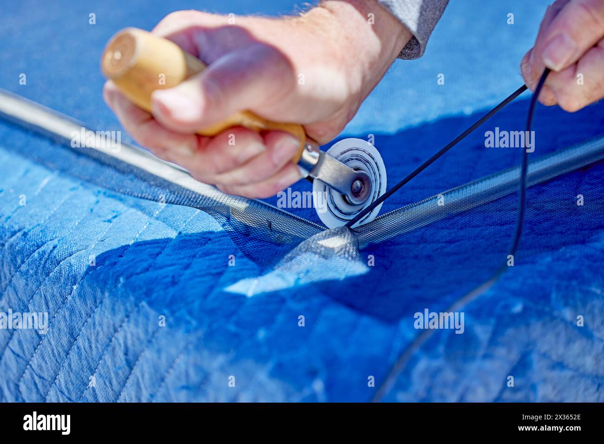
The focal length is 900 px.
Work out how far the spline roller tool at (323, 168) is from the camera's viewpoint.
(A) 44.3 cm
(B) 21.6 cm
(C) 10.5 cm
(A) 44.3 cm
